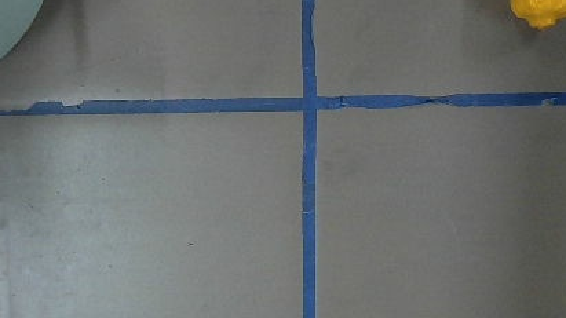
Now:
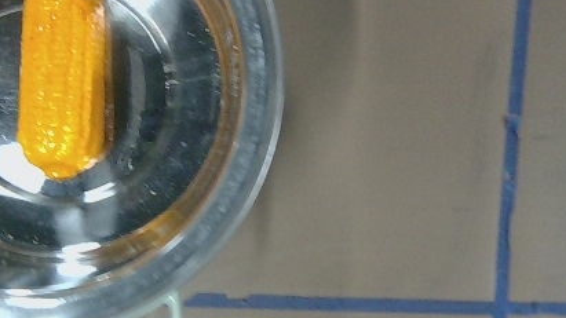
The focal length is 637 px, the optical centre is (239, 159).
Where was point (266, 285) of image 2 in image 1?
[94, 92]
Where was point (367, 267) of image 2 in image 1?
[183, 71]
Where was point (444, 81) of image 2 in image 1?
out of view
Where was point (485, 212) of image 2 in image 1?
[288, 14]
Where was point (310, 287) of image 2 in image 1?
[134, 91]
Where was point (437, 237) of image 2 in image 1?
[244, 40]
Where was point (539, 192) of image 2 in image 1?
out of view
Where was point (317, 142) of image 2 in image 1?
out of view
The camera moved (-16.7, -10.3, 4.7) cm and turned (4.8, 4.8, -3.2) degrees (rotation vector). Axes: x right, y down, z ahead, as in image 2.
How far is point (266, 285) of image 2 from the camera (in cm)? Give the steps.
In image 1: (94, 92)
Lens distortion: small
Corrected for the turn = (94, 92) rotated by (-4.8, -4.8, 3.2) degrees = (40, 135)
Parallax in x = 40 - 266 = -226 px
Pixels from centre = 40 - 239 = -199 px
Depth = (focal length * move right - pixels from centre * move ahead) / parallax = (637 * (-16.7) - (-199) * 4.7) / (-226) = (-10637.9 - (-935.3)) / (-226) = -9702.6 / (-226) = 42.9 cm
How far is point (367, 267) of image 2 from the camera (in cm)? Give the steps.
In image 1: (183, 71)
Lens distortion: small
Corrected for the turn = (183, 71) rotated by (-4.8, -4.8, 3.2) degrees = (133, 120)
Parallax in x = 133 - 367 = -234 px
Pixels from centre = 133 - 239 = -106 px
Depth = (focal length * move right - pixels from centre * move ahead) / parallax = (637 * (-16.7) - (-106) * 4.7) / (-234) = (-10637.9 - (-498.2)) / (-234) = -10139.7 / (-234) = 43.3 cm
